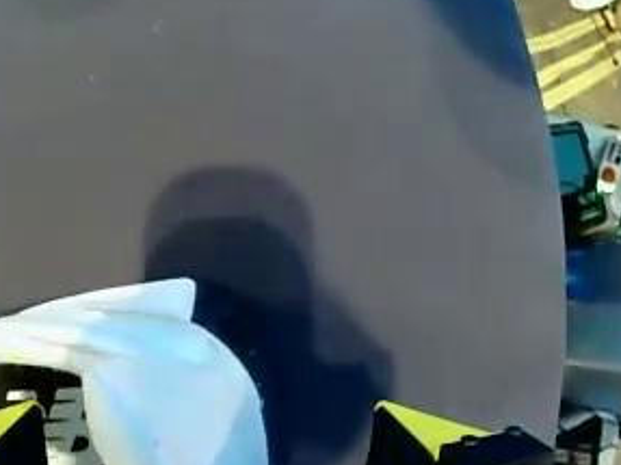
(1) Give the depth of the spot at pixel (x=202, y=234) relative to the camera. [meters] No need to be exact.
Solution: ~0.18 m.
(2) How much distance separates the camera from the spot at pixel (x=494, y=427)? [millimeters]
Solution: ~203 mm.
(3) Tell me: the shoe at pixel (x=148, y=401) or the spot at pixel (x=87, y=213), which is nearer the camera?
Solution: The shoe at pixel (x=148, y=401).
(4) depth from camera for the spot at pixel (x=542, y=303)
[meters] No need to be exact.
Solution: ~0.22 m.
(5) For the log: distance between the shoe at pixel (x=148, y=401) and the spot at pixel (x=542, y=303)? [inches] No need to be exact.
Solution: ~8 in.
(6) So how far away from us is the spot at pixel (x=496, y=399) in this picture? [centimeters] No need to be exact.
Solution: ~20 cm.
